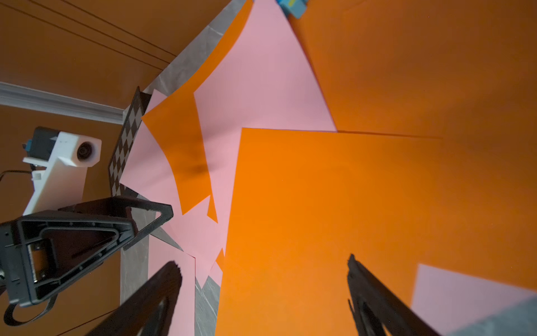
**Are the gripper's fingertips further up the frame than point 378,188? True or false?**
false

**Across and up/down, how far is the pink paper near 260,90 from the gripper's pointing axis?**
0.2 inches left, 2.3 inches up

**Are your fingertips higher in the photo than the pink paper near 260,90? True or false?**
false

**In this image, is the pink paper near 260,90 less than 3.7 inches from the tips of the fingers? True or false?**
false

